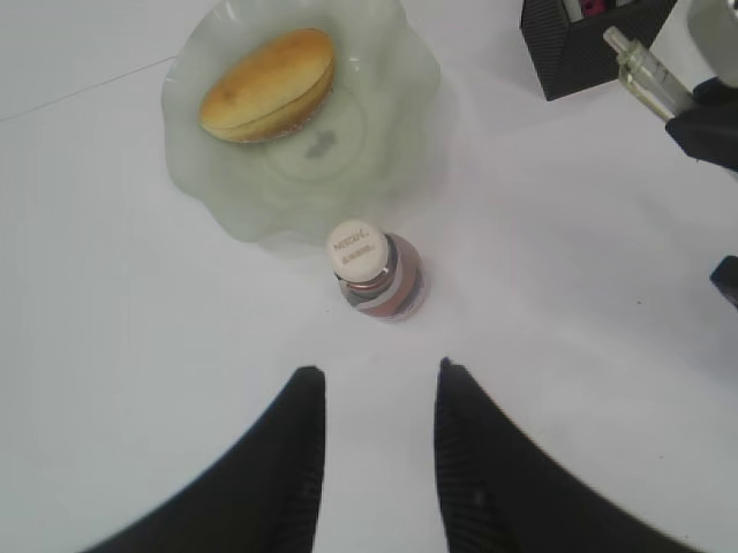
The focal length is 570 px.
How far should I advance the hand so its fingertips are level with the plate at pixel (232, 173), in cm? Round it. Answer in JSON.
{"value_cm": 36}

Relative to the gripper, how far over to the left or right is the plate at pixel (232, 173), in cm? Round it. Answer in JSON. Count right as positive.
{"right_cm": -12}

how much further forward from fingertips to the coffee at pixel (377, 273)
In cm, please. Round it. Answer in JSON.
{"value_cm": 17}

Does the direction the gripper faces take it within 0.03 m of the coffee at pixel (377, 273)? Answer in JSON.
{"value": false}

